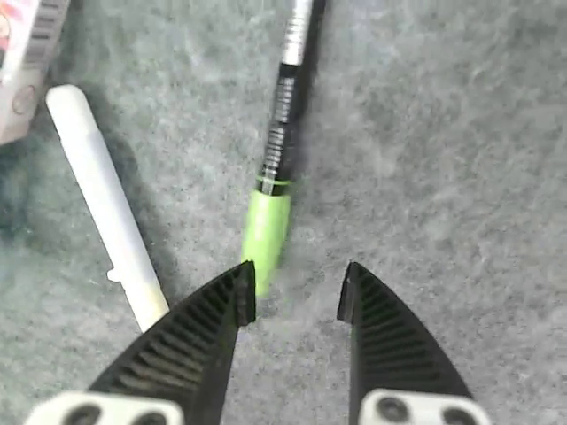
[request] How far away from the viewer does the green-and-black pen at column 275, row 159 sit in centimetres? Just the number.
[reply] 13.7
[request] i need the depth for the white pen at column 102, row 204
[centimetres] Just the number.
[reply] 13.7
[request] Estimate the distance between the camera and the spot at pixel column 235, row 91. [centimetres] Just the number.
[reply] 13.4
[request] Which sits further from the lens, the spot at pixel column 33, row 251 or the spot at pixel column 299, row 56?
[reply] spot at pixel column 33, row 251
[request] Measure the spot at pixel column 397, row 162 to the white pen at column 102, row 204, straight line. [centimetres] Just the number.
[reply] 10.4
